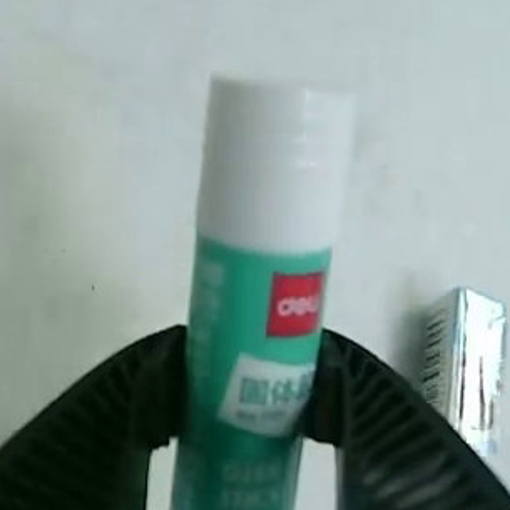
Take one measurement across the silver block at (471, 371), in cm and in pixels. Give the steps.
Real span ≈ 2.2 cm
Edges: (417, 368), (502, 373)
Apparent span = √((502 − 417)² + (373 − 368)²) = 85 px
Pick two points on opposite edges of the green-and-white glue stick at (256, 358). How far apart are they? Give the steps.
Real span ≈ 2.1 cm
Edges: (186, 351), (316, 365)
Apparent span = √((316 − 186)² + (365 − 351)²) = 131 px
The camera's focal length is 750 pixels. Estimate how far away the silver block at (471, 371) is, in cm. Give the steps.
Distance from the camera = focal length × real span / apparent span = 750 × 2.2 / 85 = 19.4 cm
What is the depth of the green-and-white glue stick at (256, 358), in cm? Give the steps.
Distance from the camera = focal length × real span / apparent span = 750 × 2.1 / 131 = 12.0 cm
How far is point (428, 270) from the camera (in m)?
0.208
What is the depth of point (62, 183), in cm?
17.9
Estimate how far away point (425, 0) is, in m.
0.252
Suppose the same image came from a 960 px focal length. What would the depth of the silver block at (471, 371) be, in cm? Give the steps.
Distance from the camera = focal length × real span / apparent span = 960 × 2.2 / 85 = 24.8 cm
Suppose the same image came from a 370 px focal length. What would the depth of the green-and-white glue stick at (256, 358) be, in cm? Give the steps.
Distance from the camera = focal length × real span / apparent span = 370 × 2.1 / 131 = 5.9 cm
